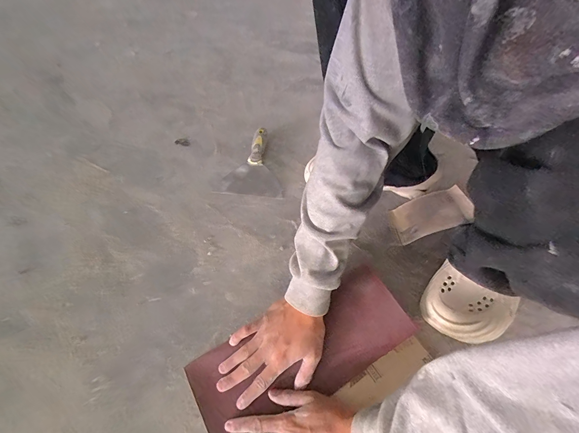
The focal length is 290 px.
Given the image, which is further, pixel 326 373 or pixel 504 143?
pixel 326 373

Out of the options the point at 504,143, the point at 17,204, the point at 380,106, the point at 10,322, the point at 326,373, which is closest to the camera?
the point at 504,143

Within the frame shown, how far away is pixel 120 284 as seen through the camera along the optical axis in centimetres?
47.0

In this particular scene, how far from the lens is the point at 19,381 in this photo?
1.263ft

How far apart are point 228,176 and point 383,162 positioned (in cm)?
37.8

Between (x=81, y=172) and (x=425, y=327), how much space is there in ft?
2.320

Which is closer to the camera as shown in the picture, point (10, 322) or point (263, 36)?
point (10, 322)

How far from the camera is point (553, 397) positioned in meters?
0.194

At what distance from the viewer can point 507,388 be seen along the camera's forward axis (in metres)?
0.213

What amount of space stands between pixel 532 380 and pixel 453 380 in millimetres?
65

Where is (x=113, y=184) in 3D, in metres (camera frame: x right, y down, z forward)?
(-0.367, -0.067, 0.592)

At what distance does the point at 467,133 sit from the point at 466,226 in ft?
0.933

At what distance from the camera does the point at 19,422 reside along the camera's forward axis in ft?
1.172

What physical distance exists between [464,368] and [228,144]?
0.610m

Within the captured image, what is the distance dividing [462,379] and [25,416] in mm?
513

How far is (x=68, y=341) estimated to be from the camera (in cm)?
41.8

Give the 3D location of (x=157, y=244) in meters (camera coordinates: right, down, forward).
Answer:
(-0.239, 0.051, 0.515)

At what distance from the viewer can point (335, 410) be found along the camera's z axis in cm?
34.2

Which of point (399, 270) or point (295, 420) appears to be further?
point (399, 270)

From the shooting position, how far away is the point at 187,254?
505mm

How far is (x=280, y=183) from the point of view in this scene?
61.0 centimetres

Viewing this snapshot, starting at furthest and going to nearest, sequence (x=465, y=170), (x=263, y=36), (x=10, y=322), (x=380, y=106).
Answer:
(x=263, y=36), (x=465, y=170), (x=10, y=322), (x=380, y=106)

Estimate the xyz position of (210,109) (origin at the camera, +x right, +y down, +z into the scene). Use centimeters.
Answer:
(-20.8, -28.0, 74.9)
